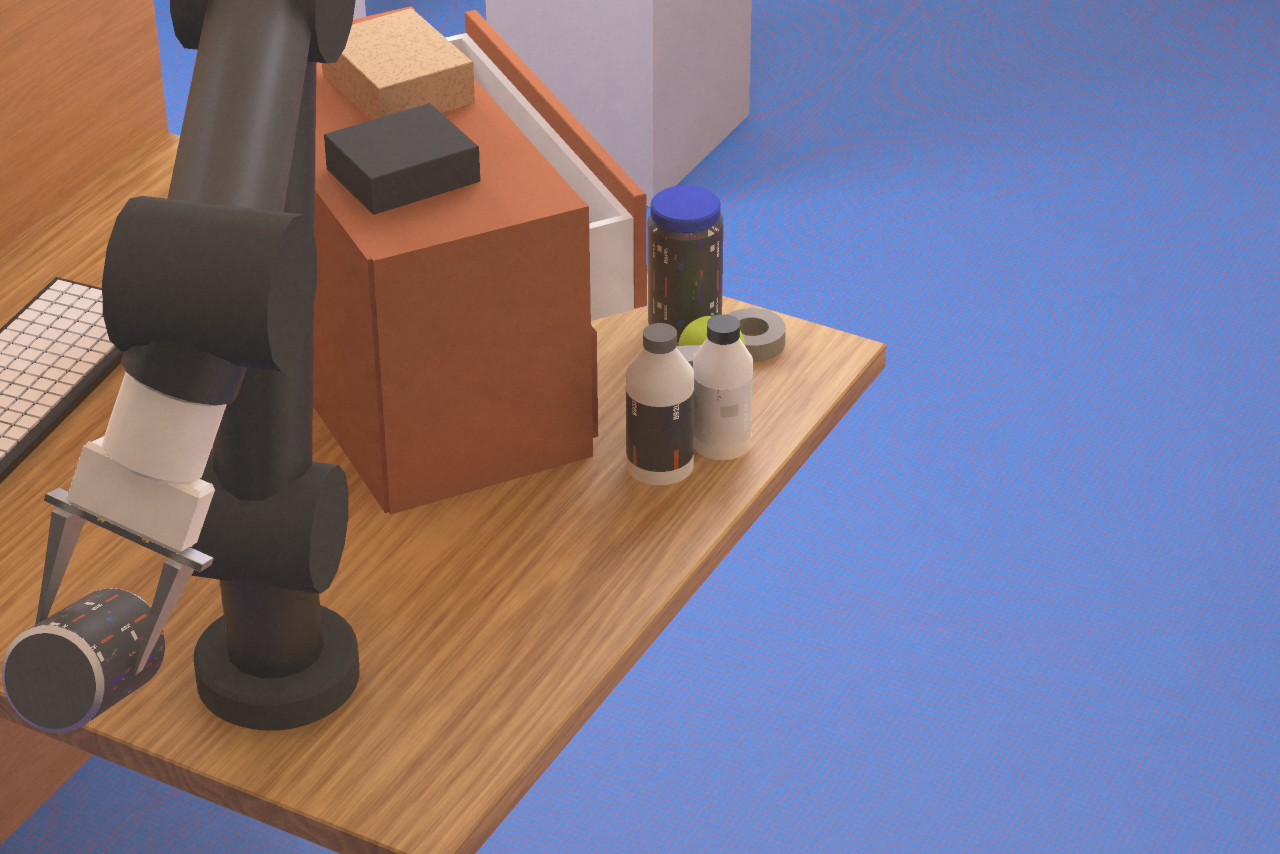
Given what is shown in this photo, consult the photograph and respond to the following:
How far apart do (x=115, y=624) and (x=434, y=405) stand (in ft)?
2.111

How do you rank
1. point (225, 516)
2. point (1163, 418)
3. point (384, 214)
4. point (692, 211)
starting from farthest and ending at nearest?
point (1163, 418)
point (692, 211)
point (384, 214)
point (225, 516)

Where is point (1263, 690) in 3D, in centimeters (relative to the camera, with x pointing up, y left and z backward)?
(-31.4, -74.3, -351.9)

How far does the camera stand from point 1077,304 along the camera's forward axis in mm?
4194

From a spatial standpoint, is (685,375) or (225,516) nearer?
(225,516)

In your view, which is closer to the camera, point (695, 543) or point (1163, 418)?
point (695, 543)

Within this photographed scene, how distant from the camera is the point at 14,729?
3274mm

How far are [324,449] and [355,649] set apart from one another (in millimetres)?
330

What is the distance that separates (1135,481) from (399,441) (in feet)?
4.989

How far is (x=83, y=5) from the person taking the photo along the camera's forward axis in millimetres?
3010

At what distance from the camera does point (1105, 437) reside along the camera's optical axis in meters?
3.934

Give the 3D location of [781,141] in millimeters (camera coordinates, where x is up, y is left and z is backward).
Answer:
(441, -219, -4565)

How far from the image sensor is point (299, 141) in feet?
7.282

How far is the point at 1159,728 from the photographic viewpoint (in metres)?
3.465

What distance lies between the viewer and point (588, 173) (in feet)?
8.736

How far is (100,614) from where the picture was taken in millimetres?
1997

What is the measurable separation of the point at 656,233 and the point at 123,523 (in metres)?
0.935
